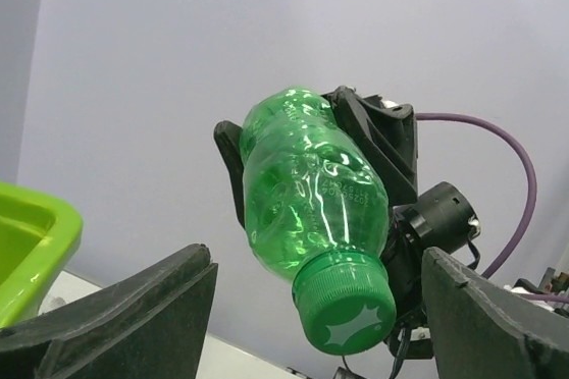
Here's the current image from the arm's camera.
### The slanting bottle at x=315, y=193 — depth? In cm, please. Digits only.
15.9

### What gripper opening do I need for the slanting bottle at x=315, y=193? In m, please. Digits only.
0.057

